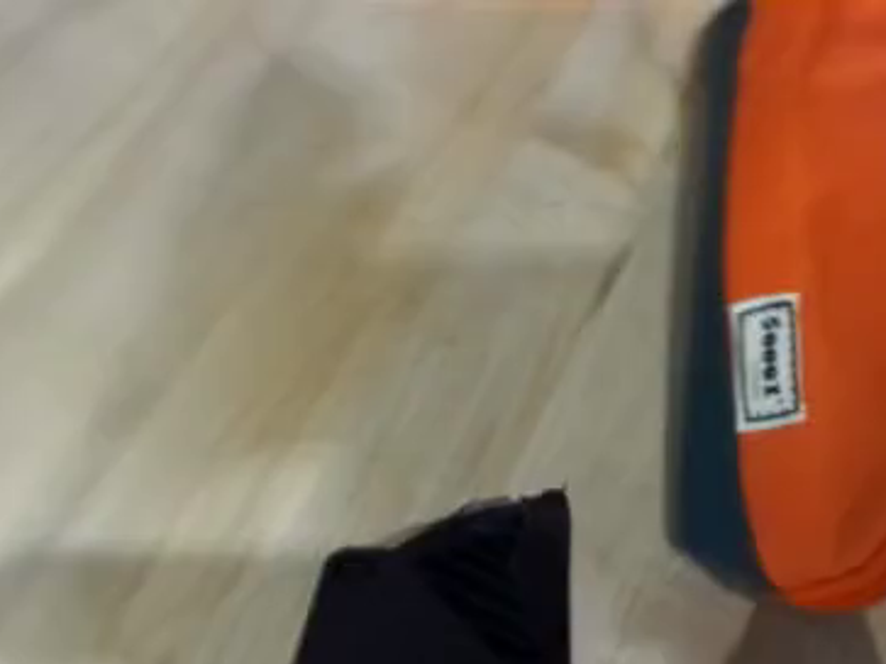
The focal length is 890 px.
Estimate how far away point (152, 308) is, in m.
0.240
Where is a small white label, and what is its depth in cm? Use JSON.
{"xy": [767, 367], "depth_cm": 23.4}
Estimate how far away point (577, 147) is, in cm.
29.5
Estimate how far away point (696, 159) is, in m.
0.310
